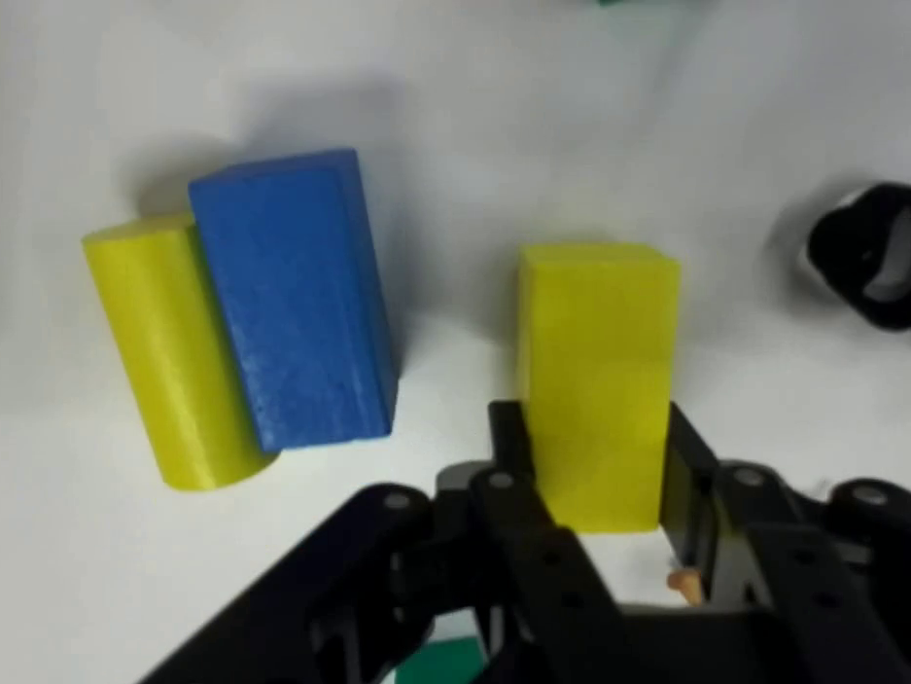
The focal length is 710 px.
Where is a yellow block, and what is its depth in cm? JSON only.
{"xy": [147, 266], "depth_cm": 14.1}
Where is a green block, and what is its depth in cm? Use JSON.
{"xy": [437, 672], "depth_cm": 20.7}
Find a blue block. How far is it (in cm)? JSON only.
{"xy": [277, 207], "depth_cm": 13.5}
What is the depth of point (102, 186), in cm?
16.5
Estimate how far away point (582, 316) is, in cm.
14.0
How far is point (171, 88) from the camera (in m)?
0.157
